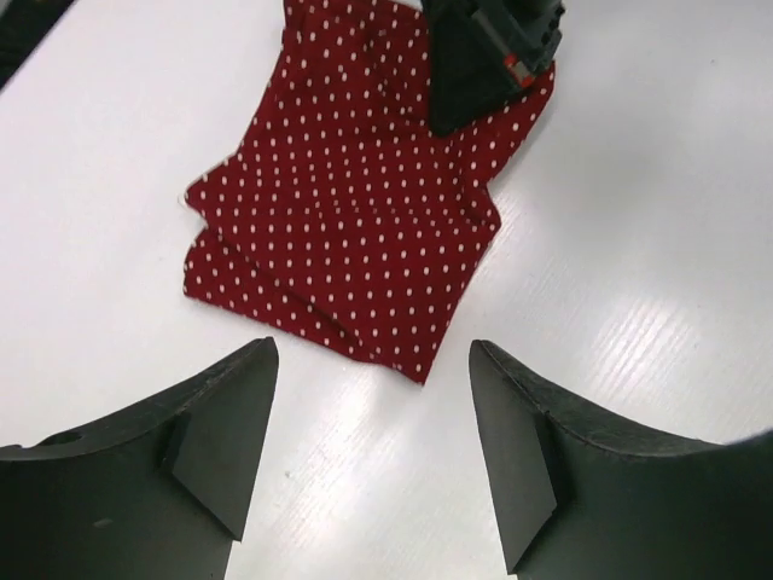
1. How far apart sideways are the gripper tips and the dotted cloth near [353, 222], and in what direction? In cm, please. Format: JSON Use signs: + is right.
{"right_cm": -2}
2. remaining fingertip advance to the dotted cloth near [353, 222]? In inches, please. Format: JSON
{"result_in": 7}
